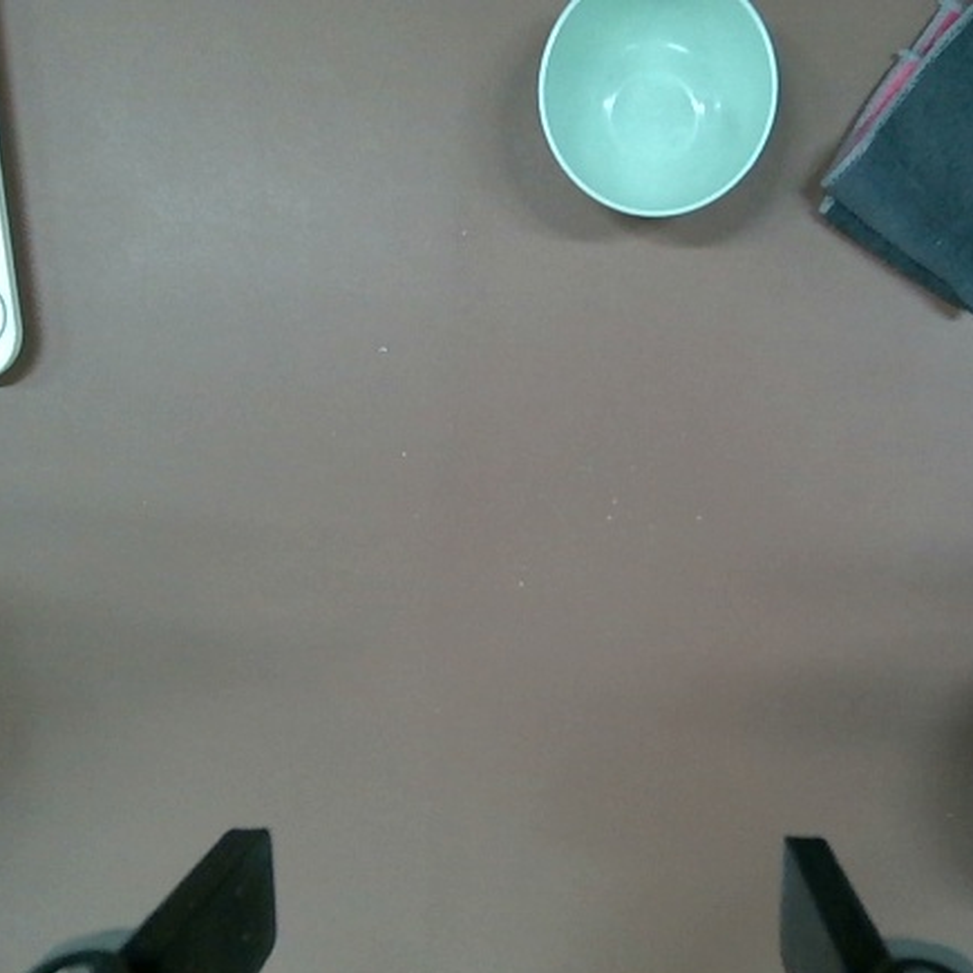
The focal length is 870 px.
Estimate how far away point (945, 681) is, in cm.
55.1
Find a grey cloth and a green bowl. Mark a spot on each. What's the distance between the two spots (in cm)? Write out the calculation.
Grey cloth: at (960, 173), depth: about 47.4 cm
Green bowl: at (658, 90), depth: about 47.5 cm
Offset in the image plane: about 17.3 cm
Depth offset = 47.5 - 47.4 = 0.1 cm
Total distance = sqrt(offset in the image plane^2 + depth offset^2) = sqrt(17.3^2 + 0.1^2) = 17.3 cm
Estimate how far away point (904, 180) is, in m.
0.47
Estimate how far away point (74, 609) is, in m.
0.56
